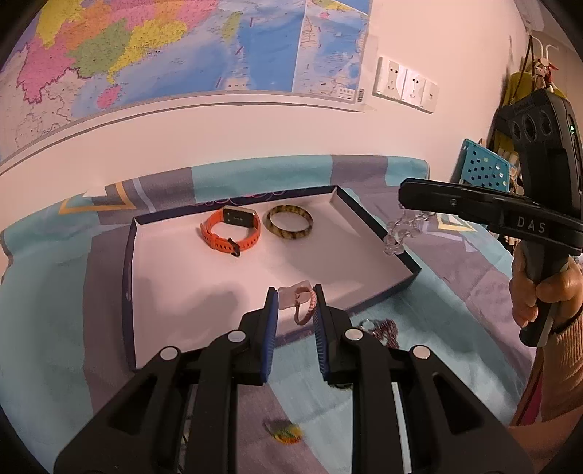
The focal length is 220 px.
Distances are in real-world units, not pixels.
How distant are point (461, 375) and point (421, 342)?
0.224 ft

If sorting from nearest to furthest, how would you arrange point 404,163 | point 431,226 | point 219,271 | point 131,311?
point 131,311 < point 219,271 < point 431,226 < point 404,163

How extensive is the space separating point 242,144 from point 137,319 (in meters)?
0.286

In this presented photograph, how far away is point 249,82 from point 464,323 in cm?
43.9

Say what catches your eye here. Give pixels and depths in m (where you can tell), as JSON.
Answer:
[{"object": "blue perforated basket", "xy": [484, 168]}, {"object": "pink braided bracelet", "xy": [305, 307]}, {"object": "tortoiseshell bangle", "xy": [288, 222]}, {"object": "green-yellow ring", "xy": [284, 432]}, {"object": "dark blue tray", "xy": [129, 277], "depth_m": 0.172}, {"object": "orange watch band", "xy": [232, 233]}]

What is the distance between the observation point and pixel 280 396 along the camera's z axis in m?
0.143

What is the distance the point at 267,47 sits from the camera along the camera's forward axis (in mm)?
238

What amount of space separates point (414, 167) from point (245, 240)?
1.730 feet

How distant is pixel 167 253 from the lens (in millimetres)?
230

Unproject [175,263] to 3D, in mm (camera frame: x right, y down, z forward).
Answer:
(-130, 31, 221)

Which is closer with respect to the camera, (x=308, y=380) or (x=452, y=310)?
(x=308, y=380)

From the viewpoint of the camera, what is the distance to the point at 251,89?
27.7cm

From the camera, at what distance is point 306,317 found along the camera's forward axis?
12.0cm

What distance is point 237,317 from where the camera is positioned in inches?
7.52

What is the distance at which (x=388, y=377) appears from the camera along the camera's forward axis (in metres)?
0.055

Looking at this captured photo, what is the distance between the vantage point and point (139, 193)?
10.61 inches

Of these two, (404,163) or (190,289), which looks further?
(404,163)

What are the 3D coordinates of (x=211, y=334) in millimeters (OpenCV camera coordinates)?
(-71, 86, 172)
